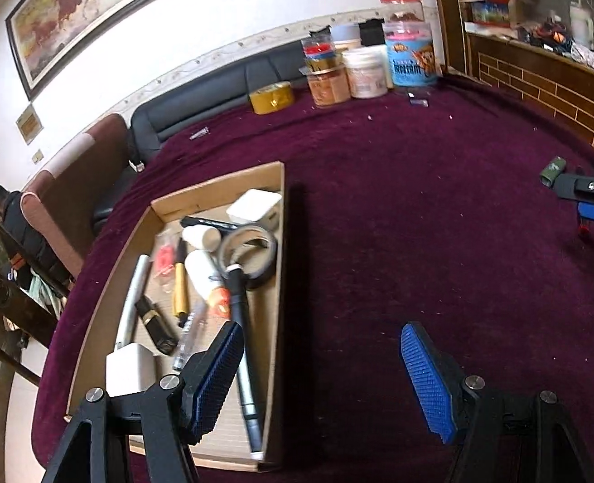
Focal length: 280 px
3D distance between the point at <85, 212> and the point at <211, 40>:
122.0cm
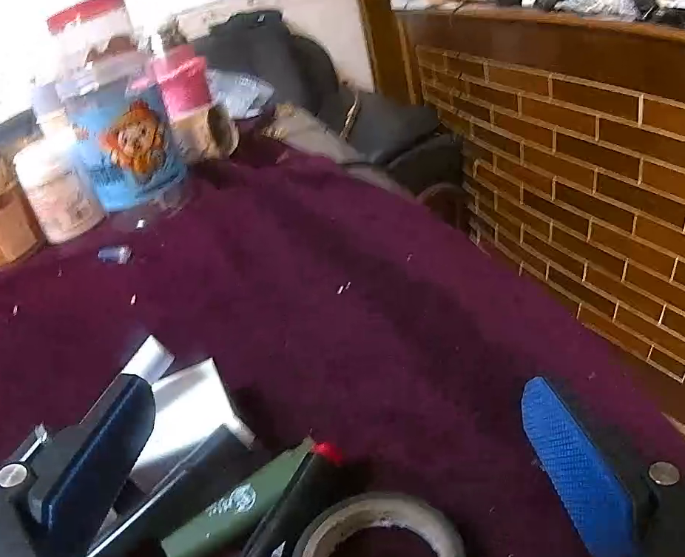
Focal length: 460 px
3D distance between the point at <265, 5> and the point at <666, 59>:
141.9cm
